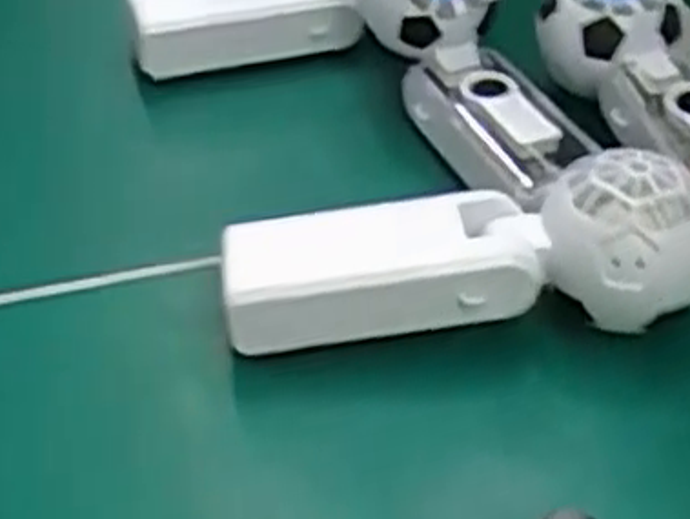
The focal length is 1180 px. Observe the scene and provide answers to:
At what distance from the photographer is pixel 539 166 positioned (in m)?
0.461

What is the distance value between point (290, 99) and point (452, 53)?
90 millimetres

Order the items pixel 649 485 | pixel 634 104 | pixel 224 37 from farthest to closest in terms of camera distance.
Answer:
pixel 224 37
pixel 634 104
pixel 649 485

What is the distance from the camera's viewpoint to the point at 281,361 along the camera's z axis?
41.2 centimetres

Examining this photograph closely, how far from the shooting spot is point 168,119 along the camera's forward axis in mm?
598

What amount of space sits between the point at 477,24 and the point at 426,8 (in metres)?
0.028

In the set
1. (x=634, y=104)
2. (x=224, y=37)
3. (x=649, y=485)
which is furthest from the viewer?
(x=224, y=37)

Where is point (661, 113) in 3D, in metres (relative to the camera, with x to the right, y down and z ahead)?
(0.134, -0.062, 0.495)

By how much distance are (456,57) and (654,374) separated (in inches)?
6.97

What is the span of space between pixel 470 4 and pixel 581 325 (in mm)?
162

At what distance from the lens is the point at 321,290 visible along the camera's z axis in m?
0.394

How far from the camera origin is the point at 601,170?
1.322ft

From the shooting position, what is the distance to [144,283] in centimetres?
44.9

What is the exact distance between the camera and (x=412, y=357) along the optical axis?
0.409 meters

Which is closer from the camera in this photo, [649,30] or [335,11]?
[649,30]

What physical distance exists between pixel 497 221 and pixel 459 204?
1.5 centimetres

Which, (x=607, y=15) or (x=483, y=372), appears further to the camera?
(x=607, y=15)

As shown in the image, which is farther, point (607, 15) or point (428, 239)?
point (607, 15)

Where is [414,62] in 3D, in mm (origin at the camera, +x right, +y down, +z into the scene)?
(31, -88, 526)

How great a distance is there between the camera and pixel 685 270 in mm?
397

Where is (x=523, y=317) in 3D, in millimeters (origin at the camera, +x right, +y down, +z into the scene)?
(63, 20, 412)

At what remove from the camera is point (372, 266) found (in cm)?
39.8

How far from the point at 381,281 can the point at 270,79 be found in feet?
0.667
